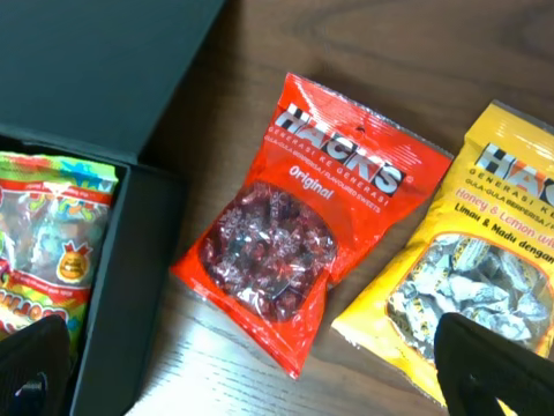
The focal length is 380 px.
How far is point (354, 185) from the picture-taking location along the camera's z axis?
23.4 centimetres

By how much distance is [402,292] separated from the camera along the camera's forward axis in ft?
0.755

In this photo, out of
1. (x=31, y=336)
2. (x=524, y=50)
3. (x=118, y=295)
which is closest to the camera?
(x=31, y=336)

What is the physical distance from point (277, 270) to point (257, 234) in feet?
0.087

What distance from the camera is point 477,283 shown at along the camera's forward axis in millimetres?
222

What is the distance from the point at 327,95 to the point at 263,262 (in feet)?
0.370

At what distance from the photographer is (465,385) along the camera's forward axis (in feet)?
0.274

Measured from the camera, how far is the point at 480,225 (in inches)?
8.67

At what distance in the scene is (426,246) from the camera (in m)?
0.229

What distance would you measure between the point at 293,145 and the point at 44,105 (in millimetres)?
159

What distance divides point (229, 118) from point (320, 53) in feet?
0.260

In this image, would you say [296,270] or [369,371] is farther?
[369,371]

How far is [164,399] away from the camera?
0.278m

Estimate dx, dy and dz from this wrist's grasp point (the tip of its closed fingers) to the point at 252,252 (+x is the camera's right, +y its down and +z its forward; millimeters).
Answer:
(-8, -6, 146)

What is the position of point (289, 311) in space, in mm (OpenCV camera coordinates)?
(7, 65, 236)

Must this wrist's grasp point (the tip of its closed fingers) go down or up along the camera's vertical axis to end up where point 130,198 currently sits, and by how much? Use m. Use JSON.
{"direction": "up", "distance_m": 0.040}

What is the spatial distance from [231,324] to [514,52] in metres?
0.260

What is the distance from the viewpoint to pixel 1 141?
0.294m

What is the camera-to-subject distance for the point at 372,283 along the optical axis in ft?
0.793

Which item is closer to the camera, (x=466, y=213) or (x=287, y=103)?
(x=466, y=213)

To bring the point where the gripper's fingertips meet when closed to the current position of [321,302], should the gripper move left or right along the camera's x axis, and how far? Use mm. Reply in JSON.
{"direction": "right", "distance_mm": 35}

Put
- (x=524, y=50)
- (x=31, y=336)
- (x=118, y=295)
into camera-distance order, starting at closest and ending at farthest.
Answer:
(x=31, y=336)
(x=118, y=295)
(x=524, y=50)

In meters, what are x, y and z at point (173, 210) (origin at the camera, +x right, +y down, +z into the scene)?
(-0.075, 0.002, 0.265)

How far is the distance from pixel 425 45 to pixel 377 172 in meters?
0.096

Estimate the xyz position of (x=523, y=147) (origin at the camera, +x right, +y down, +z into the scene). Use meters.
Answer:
(0.144, -0.036, 0.230)

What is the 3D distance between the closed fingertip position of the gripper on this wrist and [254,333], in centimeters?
15.6
